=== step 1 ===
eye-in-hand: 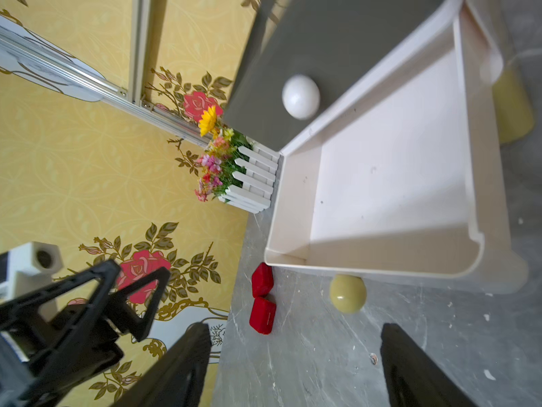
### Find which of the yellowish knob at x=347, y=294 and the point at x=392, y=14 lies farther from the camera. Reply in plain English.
The more distant is the yellowish knob at x=347, y=294.

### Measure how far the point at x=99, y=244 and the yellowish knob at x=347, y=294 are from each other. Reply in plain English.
Approximately 66 cm.

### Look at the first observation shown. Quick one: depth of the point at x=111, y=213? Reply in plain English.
That's 64 cm.

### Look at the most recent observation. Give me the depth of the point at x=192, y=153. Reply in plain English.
80 cm or so.

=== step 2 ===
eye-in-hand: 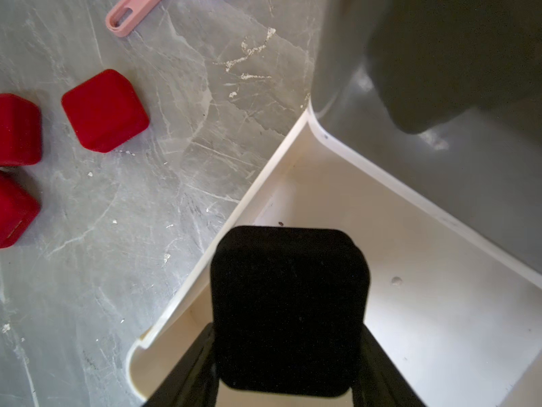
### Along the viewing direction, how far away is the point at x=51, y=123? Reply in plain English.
Approximately 24 cm.

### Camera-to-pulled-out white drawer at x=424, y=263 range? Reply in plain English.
14 cm or so.

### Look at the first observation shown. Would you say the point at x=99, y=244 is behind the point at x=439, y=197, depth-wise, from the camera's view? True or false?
True

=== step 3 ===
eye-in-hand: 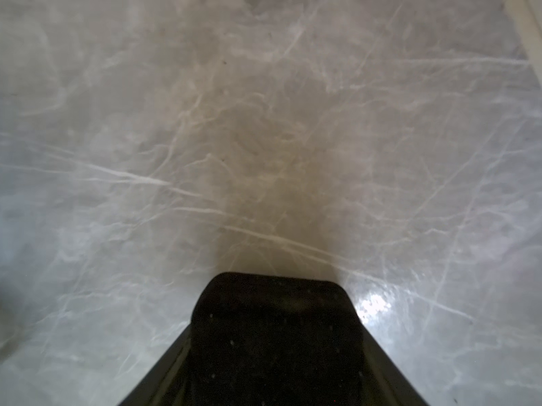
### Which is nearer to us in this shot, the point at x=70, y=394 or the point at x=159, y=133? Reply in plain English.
Going with the point at x=159, y=133.

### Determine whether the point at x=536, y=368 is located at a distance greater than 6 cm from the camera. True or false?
True

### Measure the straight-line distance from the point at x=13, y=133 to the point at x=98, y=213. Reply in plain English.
My estimate is 5 cm.

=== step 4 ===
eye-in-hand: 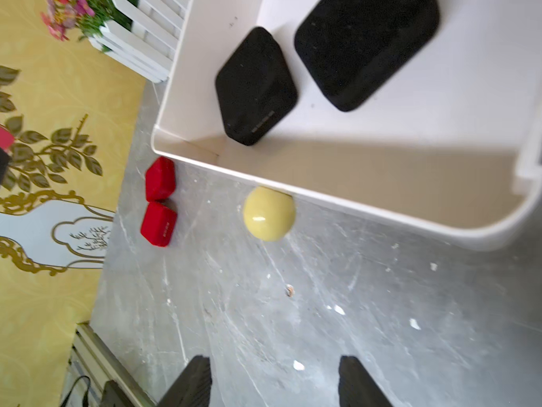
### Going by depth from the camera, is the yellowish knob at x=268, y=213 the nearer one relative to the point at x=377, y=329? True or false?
True

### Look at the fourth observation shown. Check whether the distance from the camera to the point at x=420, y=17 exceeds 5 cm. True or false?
True

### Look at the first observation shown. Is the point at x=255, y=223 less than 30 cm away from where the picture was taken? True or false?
False

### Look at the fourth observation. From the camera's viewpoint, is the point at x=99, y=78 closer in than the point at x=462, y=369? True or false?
False

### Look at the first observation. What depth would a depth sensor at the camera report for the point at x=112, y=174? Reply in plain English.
Roughly 67 cm from the viewpoint.

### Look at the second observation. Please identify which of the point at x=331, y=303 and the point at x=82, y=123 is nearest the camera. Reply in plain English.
Should be the point at x=331, y=303.

